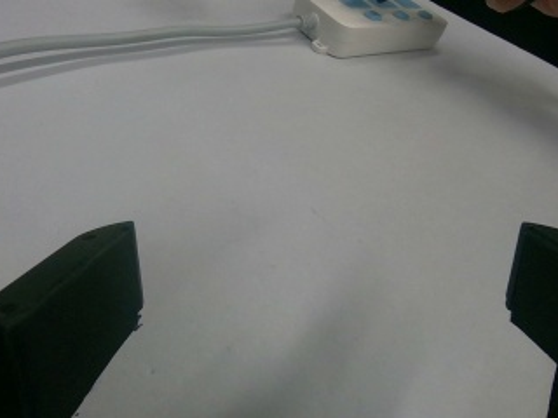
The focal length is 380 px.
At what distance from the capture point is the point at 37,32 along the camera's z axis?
23.6 cm

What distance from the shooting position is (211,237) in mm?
172

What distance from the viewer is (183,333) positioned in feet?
0.46

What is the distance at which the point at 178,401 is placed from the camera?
0.13 m

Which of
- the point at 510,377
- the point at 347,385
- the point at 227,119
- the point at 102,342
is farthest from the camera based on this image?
the point at 227,119

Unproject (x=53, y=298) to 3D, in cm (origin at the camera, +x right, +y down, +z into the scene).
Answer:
(-3.8, 1.5, 6.5)

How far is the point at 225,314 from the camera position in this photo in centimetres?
15.0

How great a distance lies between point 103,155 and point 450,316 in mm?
185

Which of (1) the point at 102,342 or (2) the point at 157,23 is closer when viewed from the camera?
(1) the point at 102,342

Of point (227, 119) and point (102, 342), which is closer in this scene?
point (102, 342)

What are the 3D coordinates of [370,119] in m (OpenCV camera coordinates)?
(0.067, -0.065, 0.274)

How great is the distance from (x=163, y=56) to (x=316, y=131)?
114mm

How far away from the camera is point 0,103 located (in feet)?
0.62

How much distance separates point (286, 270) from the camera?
17.1 centimetres

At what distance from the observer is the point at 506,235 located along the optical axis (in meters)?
0.23

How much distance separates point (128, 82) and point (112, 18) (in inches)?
3.10

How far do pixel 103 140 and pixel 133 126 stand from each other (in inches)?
0.72

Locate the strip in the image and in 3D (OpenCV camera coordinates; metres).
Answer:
[368,21], at (0.077, -0.162, 0.323)
